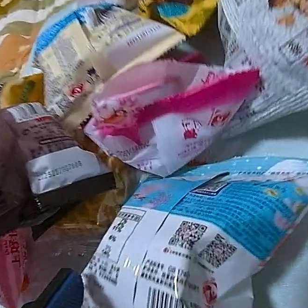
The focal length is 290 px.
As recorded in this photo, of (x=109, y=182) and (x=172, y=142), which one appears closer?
(x=172, y=142)

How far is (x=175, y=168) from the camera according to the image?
152mm

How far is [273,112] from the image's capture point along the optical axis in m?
0.118

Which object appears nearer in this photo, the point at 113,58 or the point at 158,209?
the point at 158,209

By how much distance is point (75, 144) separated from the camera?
183 millimetres

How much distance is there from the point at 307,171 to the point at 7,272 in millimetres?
234

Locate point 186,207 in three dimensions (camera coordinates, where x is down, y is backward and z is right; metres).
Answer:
(0.022, -0.118, 0.013)

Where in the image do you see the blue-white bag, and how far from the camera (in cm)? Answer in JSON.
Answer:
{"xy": [183, 260], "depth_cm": 9.6}

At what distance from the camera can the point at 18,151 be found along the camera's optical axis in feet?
0.515

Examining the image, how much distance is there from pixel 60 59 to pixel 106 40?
0.034m

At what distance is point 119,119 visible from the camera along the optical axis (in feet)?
0.463

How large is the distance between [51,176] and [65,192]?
0.013m

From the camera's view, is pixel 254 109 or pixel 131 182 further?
pixel 131 182

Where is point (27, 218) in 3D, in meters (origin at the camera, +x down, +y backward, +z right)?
(0.035, -0.154, -0.075)

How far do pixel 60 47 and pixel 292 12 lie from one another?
15.4 centimetres

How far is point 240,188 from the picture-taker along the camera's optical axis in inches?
4.67

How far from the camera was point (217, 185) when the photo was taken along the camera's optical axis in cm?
12.6

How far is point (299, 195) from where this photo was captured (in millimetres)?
109
